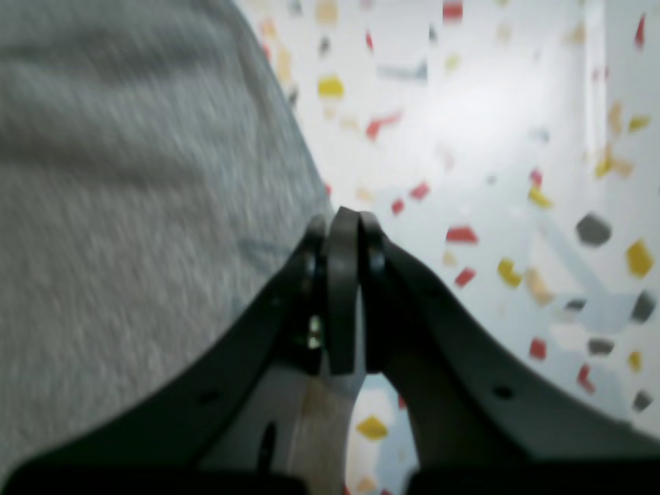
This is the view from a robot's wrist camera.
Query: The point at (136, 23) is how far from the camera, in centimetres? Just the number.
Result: 18
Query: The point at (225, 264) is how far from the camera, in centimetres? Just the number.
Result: 17
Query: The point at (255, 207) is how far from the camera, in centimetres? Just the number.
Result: 17
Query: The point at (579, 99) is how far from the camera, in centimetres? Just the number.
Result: 16
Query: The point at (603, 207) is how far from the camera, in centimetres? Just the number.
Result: 16
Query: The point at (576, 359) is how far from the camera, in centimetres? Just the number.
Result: 16
